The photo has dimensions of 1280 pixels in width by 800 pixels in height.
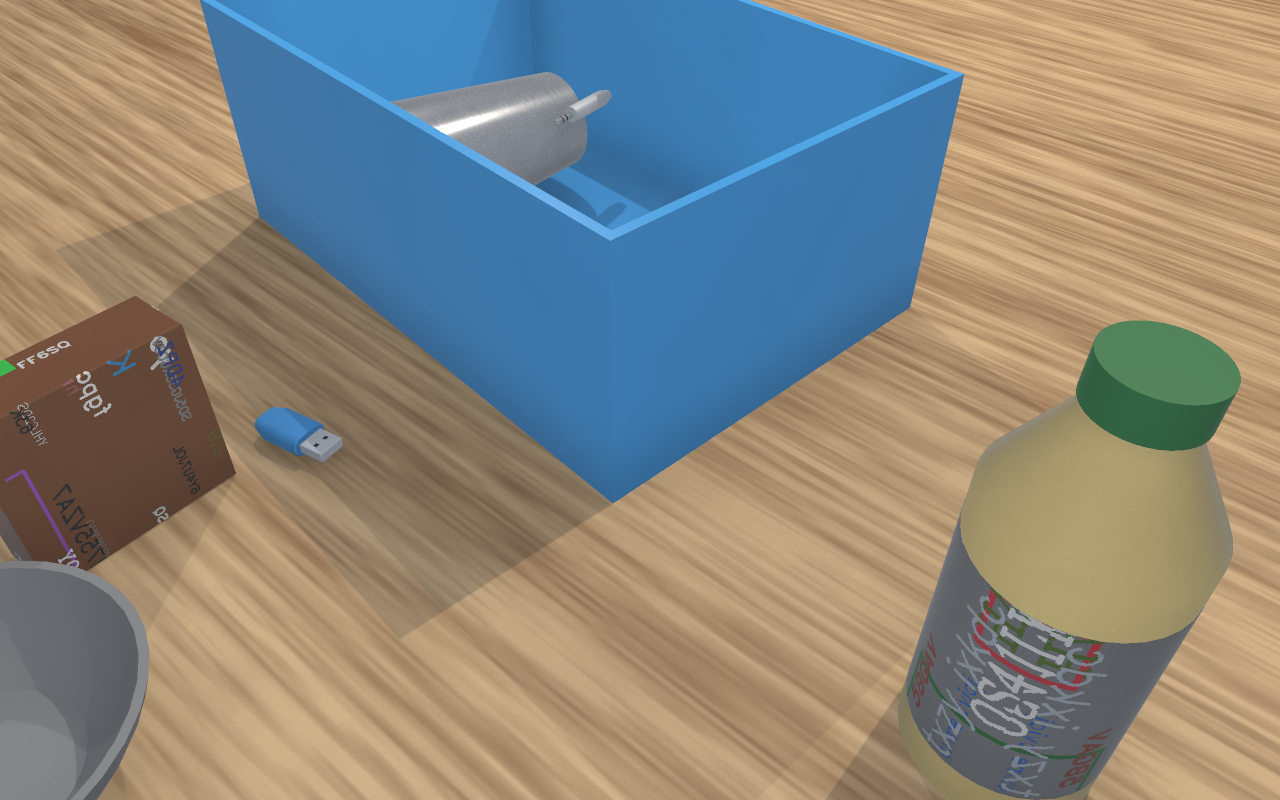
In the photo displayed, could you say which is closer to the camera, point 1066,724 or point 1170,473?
point 1170,473

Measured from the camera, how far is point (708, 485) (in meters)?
0.393

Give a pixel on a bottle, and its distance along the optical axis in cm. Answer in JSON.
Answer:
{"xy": [1073, 573], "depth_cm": 22.3}

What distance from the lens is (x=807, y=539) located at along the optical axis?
0.372 meters

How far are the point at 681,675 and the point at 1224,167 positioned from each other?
1.672 ft

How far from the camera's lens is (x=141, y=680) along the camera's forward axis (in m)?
0.281

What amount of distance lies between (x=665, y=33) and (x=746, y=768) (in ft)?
1.261

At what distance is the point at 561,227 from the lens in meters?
0.324

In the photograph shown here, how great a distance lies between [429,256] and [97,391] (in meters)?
0.137

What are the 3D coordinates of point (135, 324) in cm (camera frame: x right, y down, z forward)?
(-17.8, -2.7, 34.4)

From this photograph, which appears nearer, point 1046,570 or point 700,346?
point 1046,570

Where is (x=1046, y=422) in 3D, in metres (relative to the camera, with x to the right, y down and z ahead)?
(0.098, 0.005, 0.235)

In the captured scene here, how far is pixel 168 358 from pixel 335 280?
0.163m

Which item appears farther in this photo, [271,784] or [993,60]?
[993,60]

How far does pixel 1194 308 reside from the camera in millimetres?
491

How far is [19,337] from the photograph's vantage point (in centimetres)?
46.3

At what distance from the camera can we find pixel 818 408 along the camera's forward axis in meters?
0.430

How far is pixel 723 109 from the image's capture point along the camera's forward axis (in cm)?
51.8
